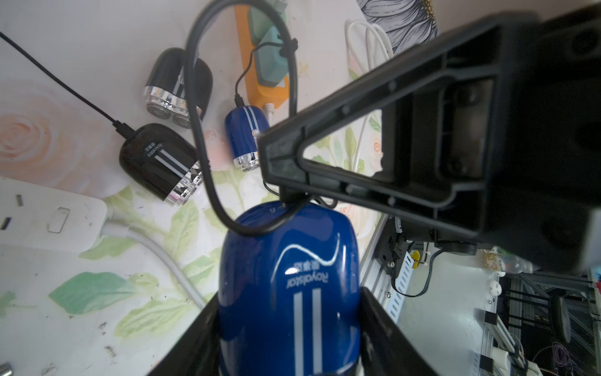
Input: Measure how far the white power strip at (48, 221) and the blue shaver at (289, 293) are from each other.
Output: about 197 millimetres
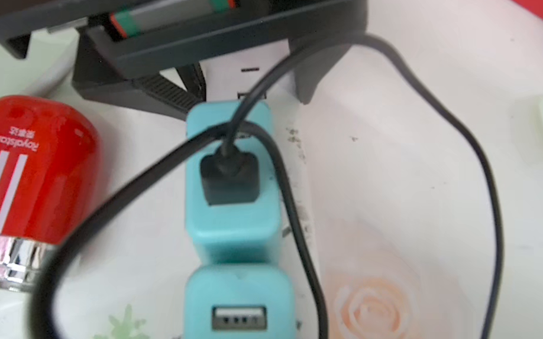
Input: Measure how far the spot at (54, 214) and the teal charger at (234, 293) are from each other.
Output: about 92 millimetres
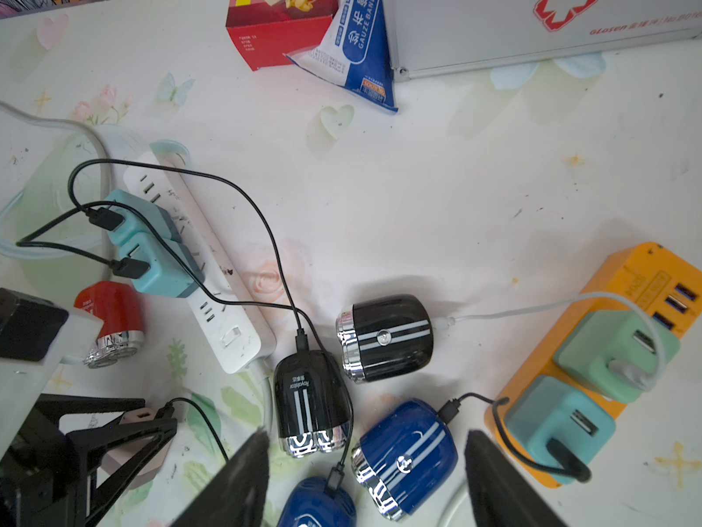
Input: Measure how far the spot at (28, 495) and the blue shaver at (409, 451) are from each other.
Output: about 222 millimetres
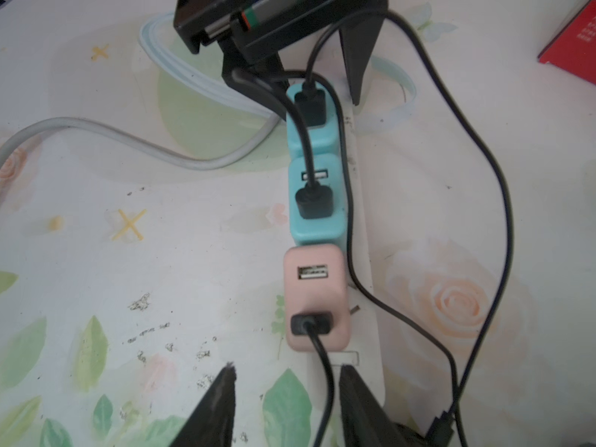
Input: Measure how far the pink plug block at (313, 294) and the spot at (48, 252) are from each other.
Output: about 216 millimetres
